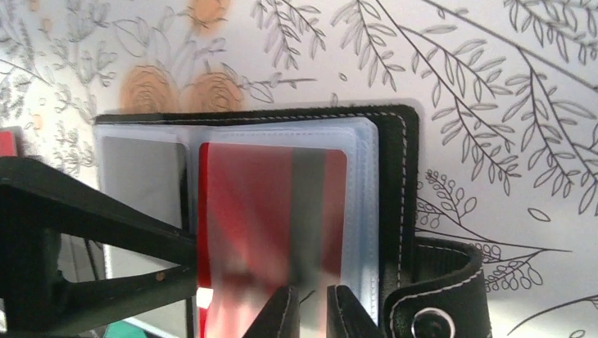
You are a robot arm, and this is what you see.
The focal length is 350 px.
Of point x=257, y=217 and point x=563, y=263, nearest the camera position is point x=563, y=263.
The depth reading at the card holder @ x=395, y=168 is 0.108 m.
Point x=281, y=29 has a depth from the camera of 0.126 m.
